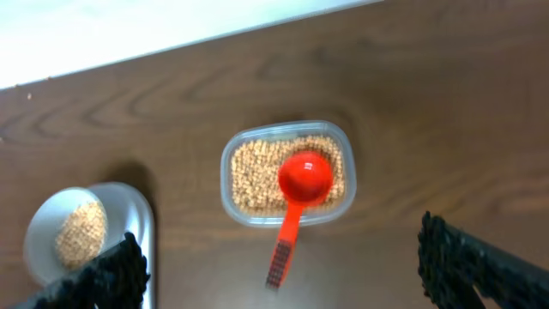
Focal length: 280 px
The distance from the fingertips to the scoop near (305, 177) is 25.1 cm.
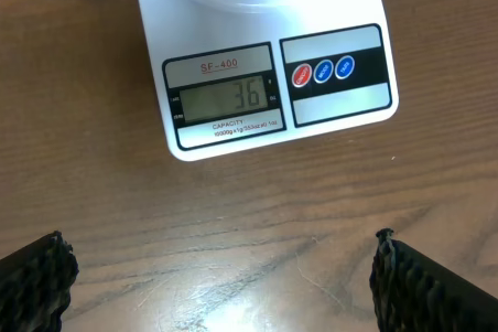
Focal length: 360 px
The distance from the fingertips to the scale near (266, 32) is 15.8 cm.
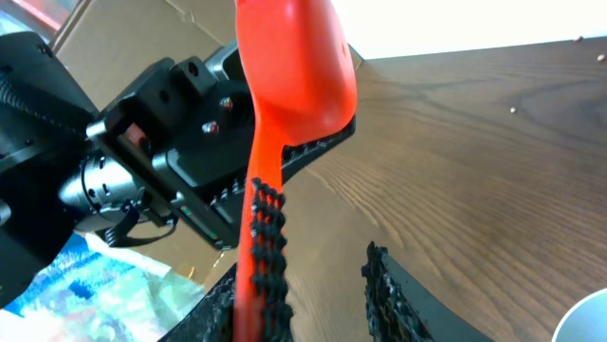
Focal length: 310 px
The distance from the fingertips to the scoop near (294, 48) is 7.4 cm.
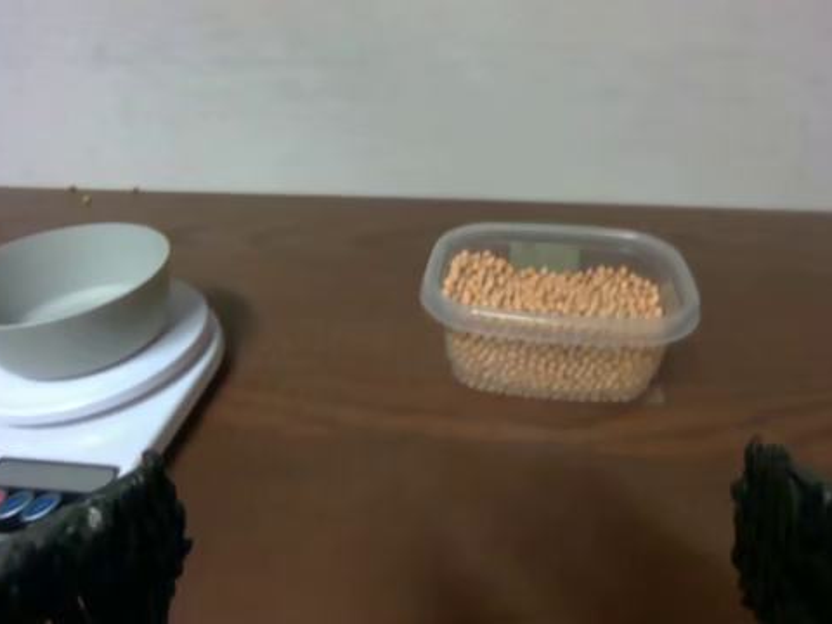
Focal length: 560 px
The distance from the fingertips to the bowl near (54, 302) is 37.5 cm.
